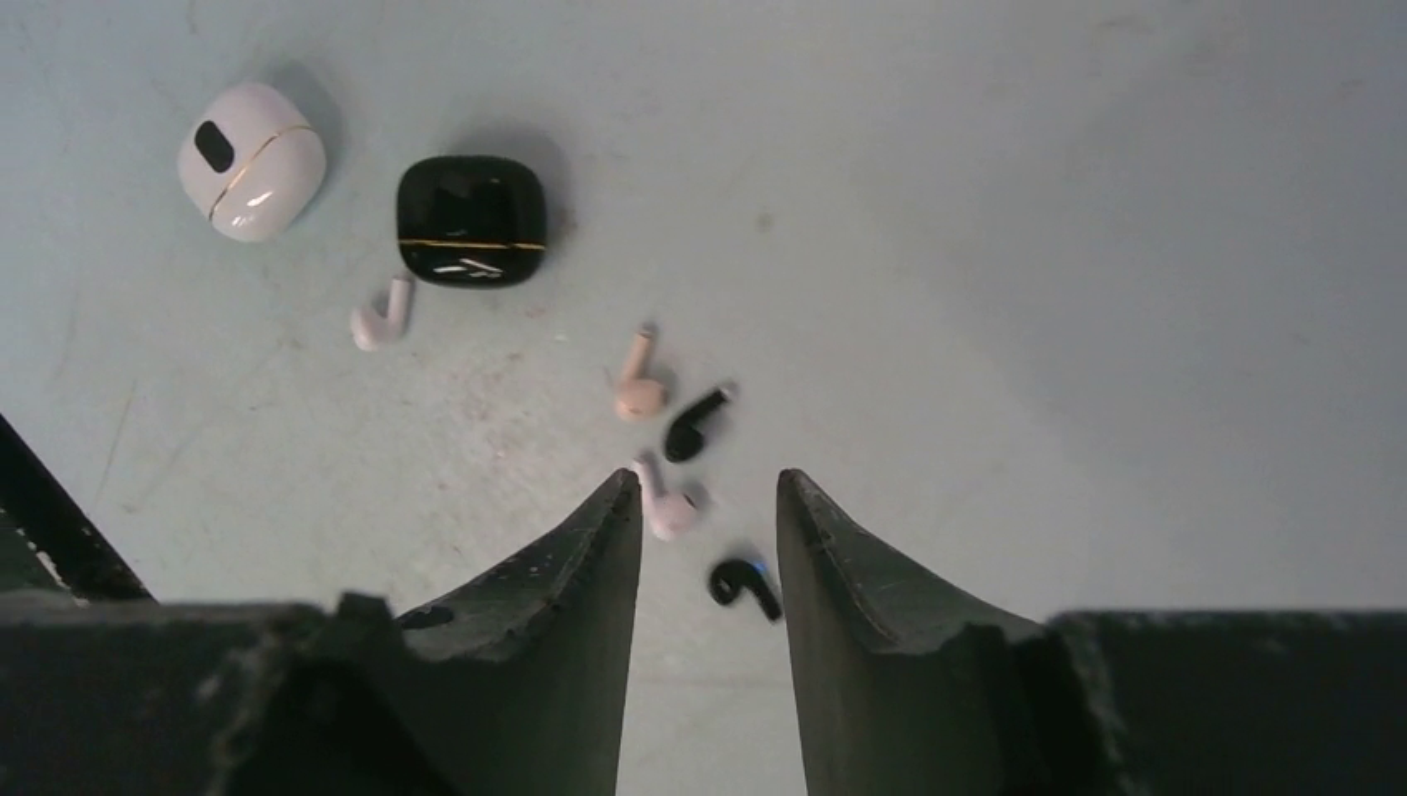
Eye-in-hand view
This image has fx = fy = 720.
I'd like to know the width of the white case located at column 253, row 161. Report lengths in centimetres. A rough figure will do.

5cm

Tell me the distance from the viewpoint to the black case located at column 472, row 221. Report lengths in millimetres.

235mm

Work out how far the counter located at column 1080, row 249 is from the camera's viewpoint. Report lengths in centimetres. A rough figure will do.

22cm

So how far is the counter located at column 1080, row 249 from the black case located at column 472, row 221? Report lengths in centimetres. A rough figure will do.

19cm

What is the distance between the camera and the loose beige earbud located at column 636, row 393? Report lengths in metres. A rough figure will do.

0.25m

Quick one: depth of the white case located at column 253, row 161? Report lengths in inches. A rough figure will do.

10in

